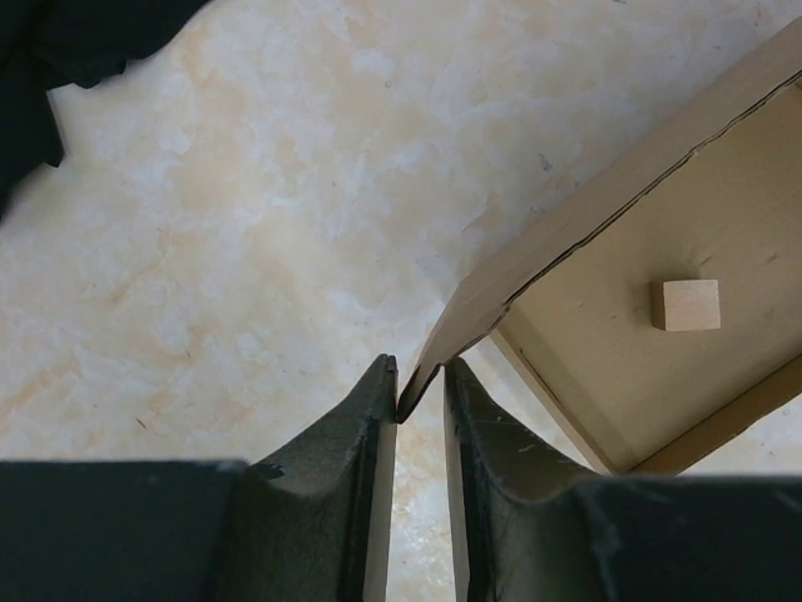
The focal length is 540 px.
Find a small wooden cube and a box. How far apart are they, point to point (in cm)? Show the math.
Small wooden cube: pixel (686, 300), depth ≈ 25.6 cm
Box: pixel (775, 197), depth ≈ 27.0 cm
Difference in the image plane ≈ 7.4 cm
Depth difference = 27.0 - 25.6 = 1.4 cm
Distance = √(difference in the image plane² + depth difference²) = √(7.4² + 1.4²) = 7.5 cm
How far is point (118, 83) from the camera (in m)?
0.331
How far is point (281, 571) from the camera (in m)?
0.042
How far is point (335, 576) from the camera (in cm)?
5.8
